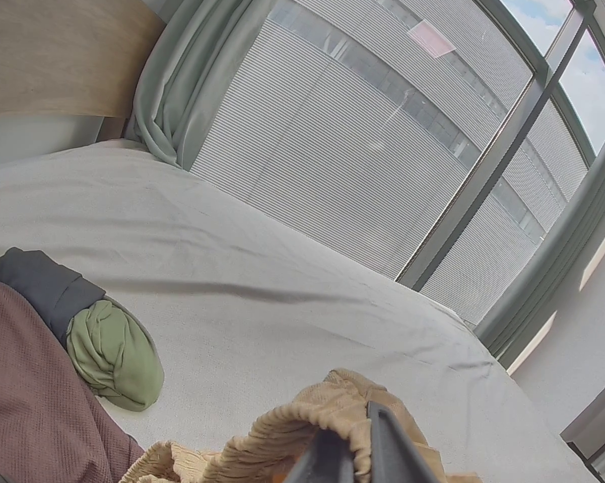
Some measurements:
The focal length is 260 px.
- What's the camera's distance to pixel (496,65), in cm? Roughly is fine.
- 109 centimeters
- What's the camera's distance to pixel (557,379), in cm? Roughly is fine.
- 108 centimeters
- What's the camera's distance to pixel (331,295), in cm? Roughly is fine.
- 73 centimeters
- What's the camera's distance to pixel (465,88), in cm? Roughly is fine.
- 114 centimeters
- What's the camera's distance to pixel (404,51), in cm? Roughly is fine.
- 107 centimeters
